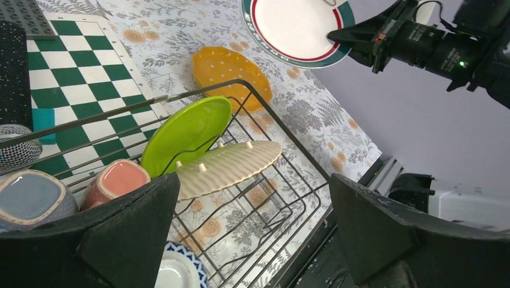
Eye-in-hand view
Operator: How far does the pink mug lie from the point of view of this shot (centimeters)? Reply in plain English.
Robot: I'd say 24.8 centimeters.
Operator: In 3D, how far are the fingertips from the white plate near (x=291, y=24) (centimeters)? Reply in plain English.
Robot: Close to 36.8 centimeters.
Operator: How much more forward travel do the fingers need to be level with the ribbed cream plate near (x=231, y=163) (centimeters)? Reply in plain English.
Robot: Roughly 9.0 centimeters ahead of the tips.
Operator: distance left right from fingers to the ribbed cream plate near (x=231, y=163) (centimeters)? Reply in plain English.
Robot: It's 2.6 centimeters to the left.
